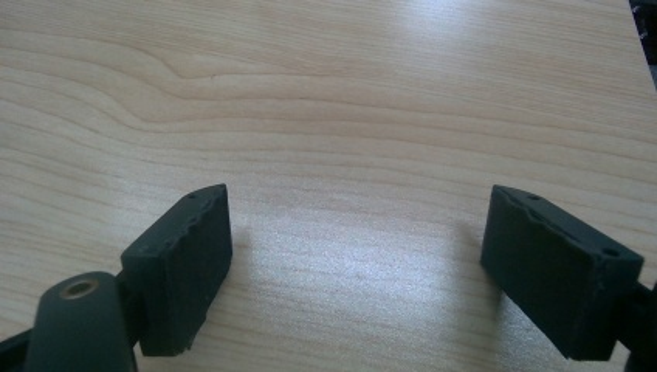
Checking the spot at pixel <409, 172> against the spot at pixel <129, 20>, the one with less depth is the spot at pixel <409, 172>.
In the real scene, the spot at pixel <409, 172> and the spot at pixel <129, 20> are separated by 148mm, point to point.
From where the picture was taken, the spot at pixel <380, 279> is about 104mm away.
Looking through the camera, the spot at pixel <120, 189> is about 117mm away.
